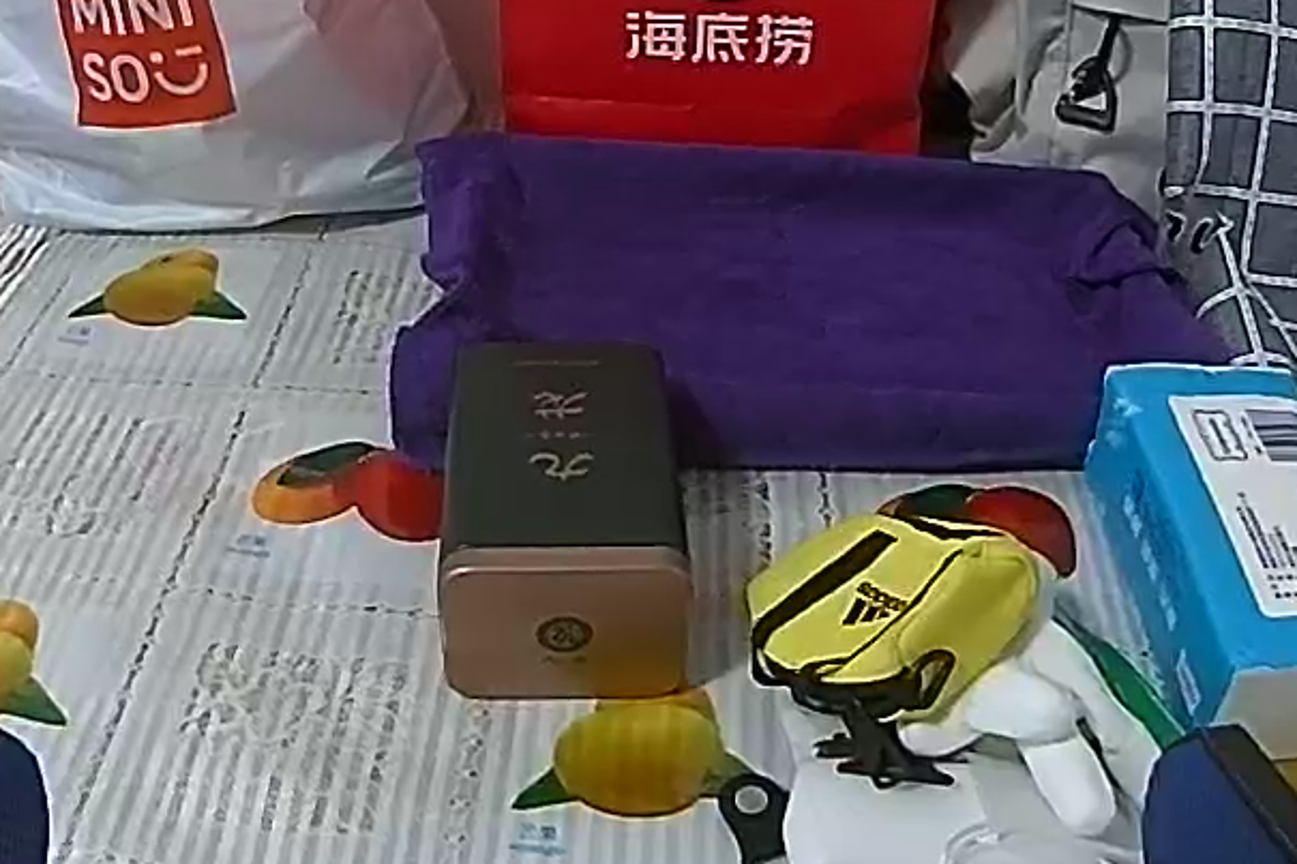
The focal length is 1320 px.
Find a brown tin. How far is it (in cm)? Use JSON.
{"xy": [560, 545], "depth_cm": 41.2}
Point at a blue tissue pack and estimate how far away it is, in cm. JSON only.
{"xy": [1253, 545], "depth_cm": 41.7}
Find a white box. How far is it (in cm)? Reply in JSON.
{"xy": [944, 852], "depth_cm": 32.3}
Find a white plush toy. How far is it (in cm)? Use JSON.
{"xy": [1025, 712], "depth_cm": 34.9}
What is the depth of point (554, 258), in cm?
64.9
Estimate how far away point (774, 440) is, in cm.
52.6
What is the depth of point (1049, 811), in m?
0.337
